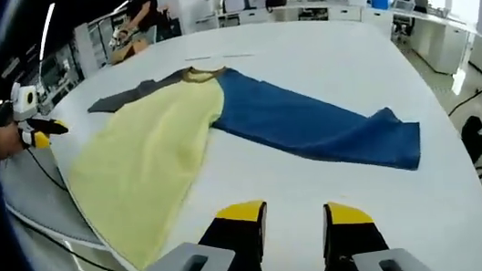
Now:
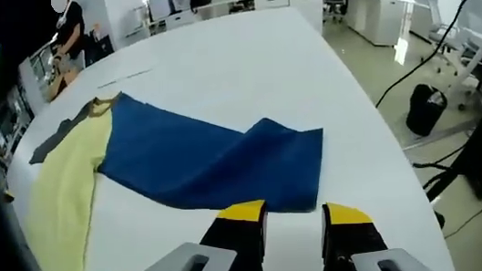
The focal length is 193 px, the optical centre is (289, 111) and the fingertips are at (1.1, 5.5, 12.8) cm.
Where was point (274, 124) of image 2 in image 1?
[391, 113]
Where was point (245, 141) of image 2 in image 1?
[370, 122]
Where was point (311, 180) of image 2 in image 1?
[411, 164]
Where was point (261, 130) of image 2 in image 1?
[382, 116]
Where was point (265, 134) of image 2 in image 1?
[384, 120]
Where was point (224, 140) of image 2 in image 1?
[349, 119]
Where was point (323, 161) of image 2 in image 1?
[421, 151]
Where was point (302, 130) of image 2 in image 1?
[404, 121]
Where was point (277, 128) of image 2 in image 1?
[391, 116]
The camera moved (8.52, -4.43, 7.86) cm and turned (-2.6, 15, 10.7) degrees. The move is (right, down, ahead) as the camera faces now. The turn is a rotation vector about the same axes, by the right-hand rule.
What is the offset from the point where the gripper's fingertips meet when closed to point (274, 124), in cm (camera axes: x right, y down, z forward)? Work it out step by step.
Match in image 1: (391, 113)
Lens distortion: too large to triangulate
Depth by eye ≈ 20.9 cm
Right of the camera = (x - centre x) · depth / focal length = (274 - 289) · 20.9 / 193 = -1.6 cm
Down from the camera = (y - centre y) · depth / focal length = (124 - 111) · 20.9 / 193 = 1.4 cm
Offset = (right, down, depth) - fingertips = (-1.6, 1.4, 20.9) - (1.1, 5.5, 12.8) = (-2.7, -4.1, 8.1) cm
Would the fingertips close on that exact spot? no
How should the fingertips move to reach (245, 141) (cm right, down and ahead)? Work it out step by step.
Match in image 1: (370, 122)
Lens distortion: too large to triangulate
Depth by eye ≈ 19.1 cm
Right of the camera = (x - centre x) · depth / focal length = (245 - 289) · 19.1 / 193 = -4.4 cm
Down from the camera = (y - centre y) · depth / focal length = (141 - 111) · 19.1 / 193 = 3.0 cm
Offset = (right, down, depth) - fingertips = (-4.4, 3.0, 19.1) - (1.1, 5.5, 12.8) = (-5.5, -2.5, 6.3) cm
Would the fingertips close on that exact spot? no
